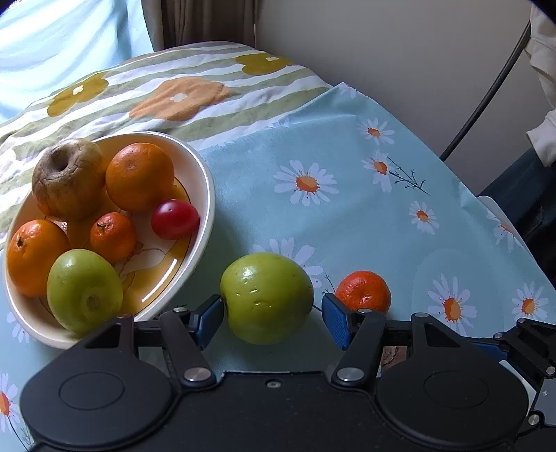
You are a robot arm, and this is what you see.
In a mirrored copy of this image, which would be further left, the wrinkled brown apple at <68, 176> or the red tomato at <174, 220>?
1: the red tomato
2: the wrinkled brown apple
1
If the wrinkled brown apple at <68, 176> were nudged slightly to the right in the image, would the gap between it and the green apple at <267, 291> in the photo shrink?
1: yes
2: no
1
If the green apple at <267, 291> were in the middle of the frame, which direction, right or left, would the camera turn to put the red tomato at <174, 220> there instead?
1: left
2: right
1
